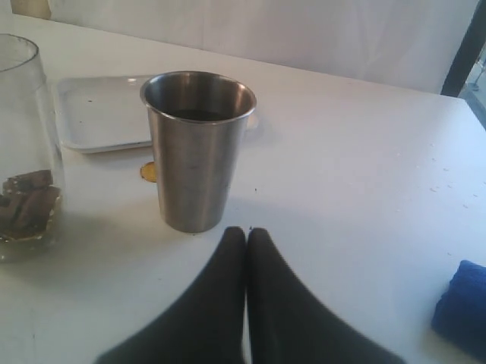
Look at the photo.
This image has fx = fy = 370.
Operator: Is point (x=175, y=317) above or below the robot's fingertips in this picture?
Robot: Below.
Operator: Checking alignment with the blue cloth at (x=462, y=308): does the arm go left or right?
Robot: right
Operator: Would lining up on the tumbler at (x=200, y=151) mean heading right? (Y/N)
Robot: N.
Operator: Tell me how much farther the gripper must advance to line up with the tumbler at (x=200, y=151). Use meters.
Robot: 0.154
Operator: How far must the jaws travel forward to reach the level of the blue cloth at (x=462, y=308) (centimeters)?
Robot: 11.9
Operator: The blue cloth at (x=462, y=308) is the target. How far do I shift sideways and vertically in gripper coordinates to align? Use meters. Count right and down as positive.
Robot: [0.161, 0.120]
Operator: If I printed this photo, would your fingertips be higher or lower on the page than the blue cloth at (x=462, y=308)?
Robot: Higher.
